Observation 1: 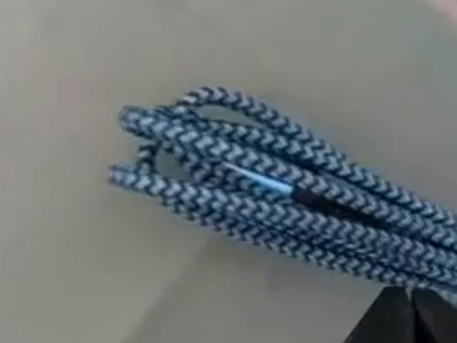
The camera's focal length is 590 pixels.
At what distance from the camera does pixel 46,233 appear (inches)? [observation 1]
about 5 inches

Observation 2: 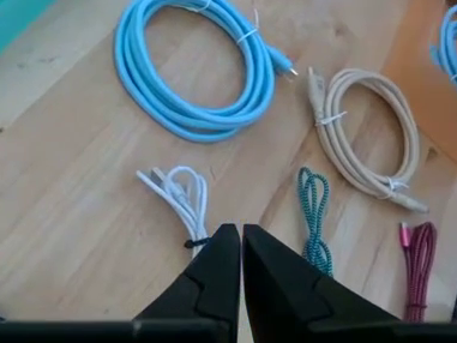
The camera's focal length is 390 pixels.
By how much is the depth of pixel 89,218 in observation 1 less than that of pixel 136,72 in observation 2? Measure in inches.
7 inches

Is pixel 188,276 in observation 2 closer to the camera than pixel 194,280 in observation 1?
yes

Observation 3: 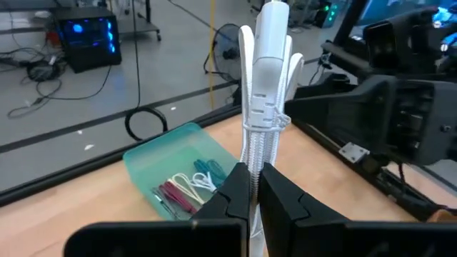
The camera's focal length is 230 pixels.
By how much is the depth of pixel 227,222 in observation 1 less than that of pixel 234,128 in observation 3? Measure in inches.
23 inches

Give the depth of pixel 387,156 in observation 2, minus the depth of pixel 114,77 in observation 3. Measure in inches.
-72 inches

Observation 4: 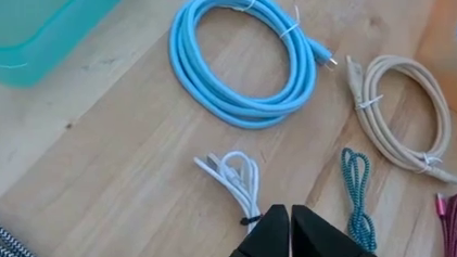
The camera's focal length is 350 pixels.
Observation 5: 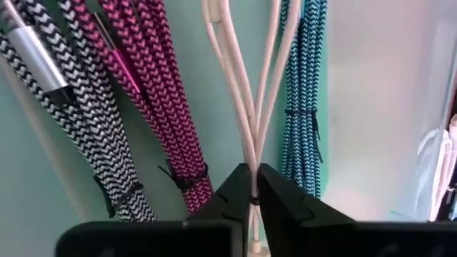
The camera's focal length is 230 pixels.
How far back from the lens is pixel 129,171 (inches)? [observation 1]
about 4 inches

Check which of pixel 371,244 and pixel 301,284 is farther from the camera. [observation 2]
pixel 371,244

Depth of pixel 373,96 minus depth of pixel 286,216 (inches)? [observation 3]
about 5 inches

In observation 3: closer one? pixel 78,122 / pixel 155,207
pixel 155,207

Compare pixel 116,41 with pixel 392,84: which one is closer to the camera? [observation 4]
pixel 116,41

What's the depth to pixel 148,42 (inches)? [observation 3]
about 117 inches

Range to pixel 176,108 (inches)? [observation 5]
about 3 inches

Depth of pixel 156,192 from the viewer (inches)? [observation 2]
about 10 inches

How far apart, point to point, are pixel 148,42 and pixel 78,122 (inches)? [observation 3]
about 65 inches

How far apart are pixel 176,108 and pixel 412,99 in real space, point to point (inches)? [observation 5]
about 11 inches

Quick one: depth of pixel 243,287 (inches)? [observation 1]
about 5 inches

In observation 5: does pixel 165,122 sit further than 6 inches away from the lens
no

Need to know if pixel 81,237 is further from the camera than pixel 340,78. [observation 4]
no

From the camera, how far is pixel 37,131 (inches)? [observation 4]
about 10 inches

